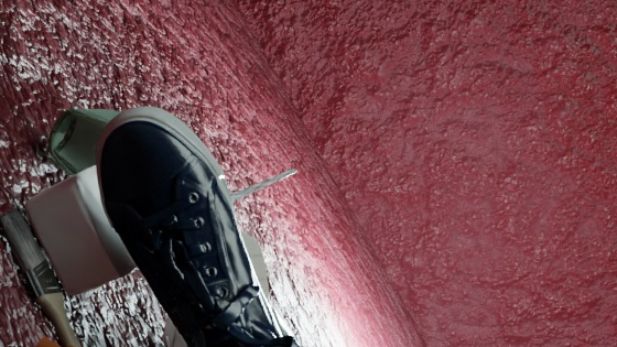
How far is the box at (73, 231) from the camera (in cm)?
88.5
